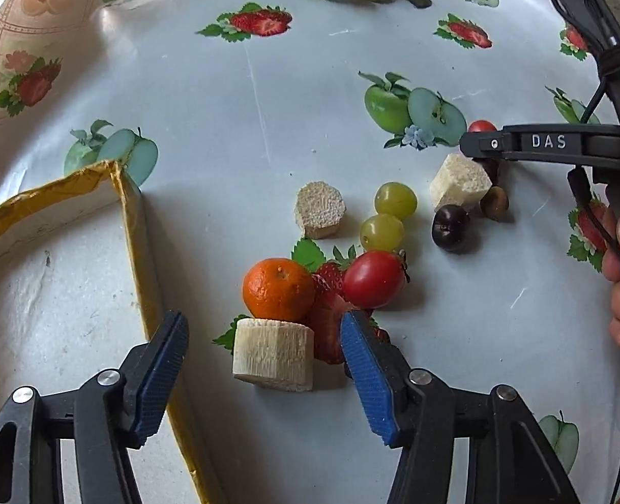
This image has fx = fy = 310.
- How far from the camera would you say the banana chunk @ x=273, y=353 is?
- That's 0.13 meters.
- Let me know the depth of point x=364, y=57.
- 0.24 meters.
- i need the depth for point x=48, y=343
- Looks like 0.15 meters.
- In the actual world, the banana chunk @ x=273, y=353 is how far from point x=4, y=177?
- It comes to 0.31 meters.
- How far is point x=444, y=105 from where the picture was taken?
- I'd estimate 0.23 meters.
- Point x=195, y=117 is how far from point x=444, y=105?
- Around 0.21 meters.
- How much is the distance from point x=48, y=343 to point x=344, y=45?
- The distance is about 0.34 meters.
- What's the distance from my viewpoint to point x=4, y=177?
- Estimated at 0.19 meters.
